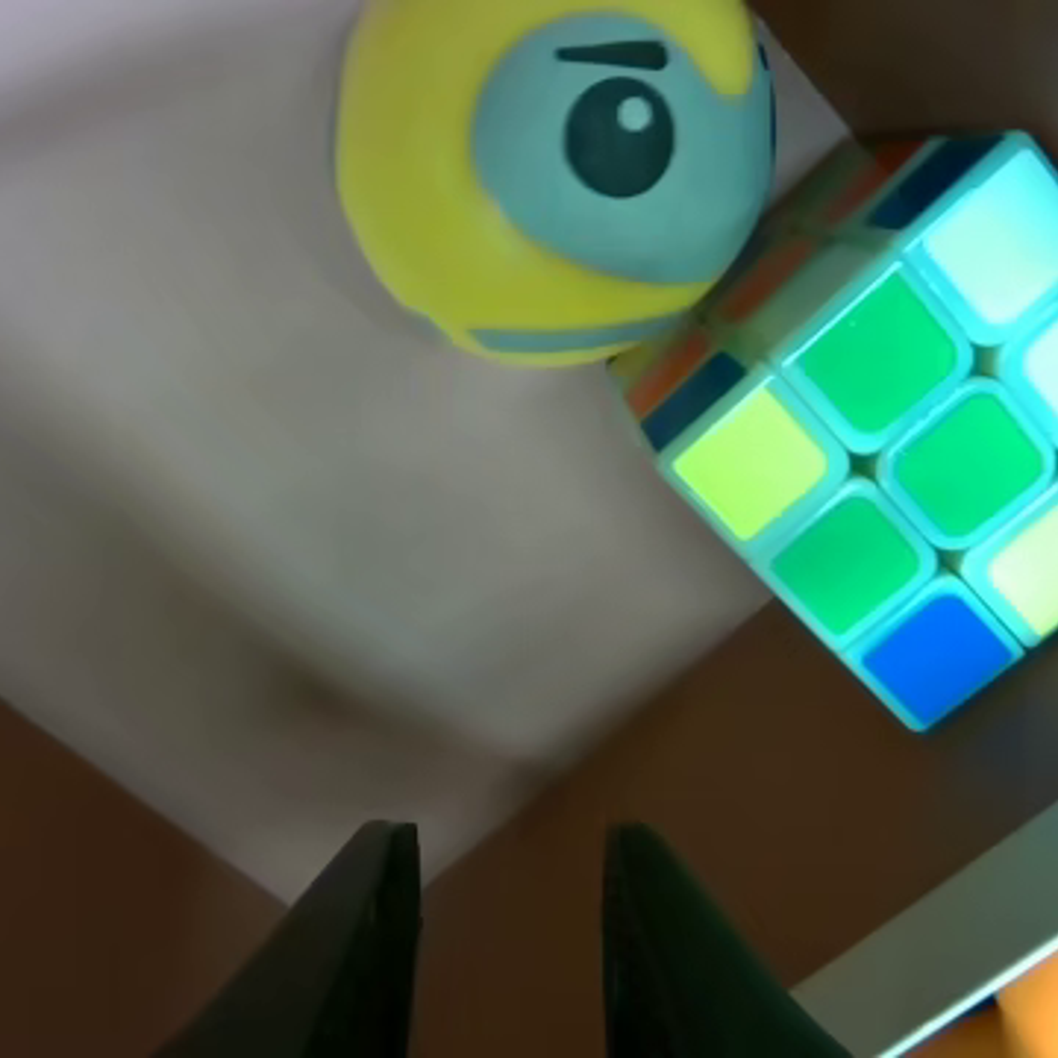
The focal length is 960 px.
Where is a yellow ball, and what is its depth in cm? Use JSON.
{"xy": [553, 127], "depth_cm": 10.2}
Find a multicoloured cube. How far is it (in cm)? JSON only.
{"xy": [947, 430], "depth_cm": 11.6}
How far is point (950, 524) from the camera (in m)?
0.12
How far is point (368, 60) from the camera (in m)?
0.11
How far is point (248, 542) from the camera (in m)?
0.18
